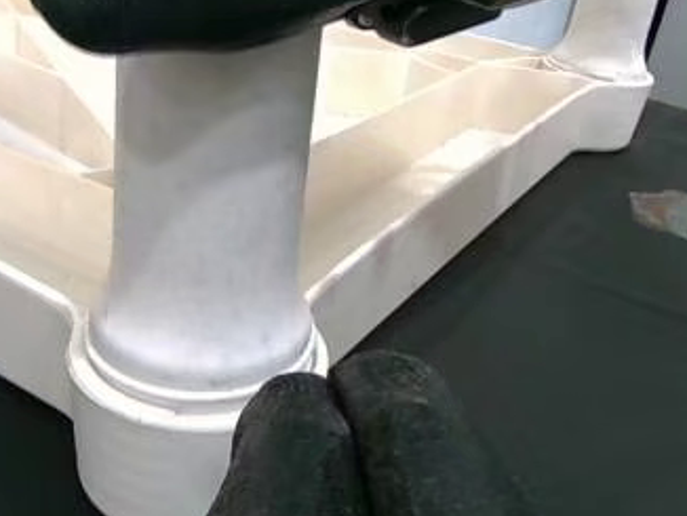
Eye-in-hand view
The distance from the camera to the point at (629, 392) is 279 millimeters.
The range from the camera to the point at (154, 203) is 151 millimeters.
The point at (3, 479) appears at a camera distance of 196 millimeters.
From the camera's viewpoint, the closer of the point at (513, 106) and the point at (329, 403) is the point at (329, 403).
The depth of the point at (182, 110) is 140 millimeters.
The point at (119, 9) lies at roughly 97 millimeters from the camera.
The point at (3, 479) lies at a distance from the point at (629, 392) of about 191 millimeters.
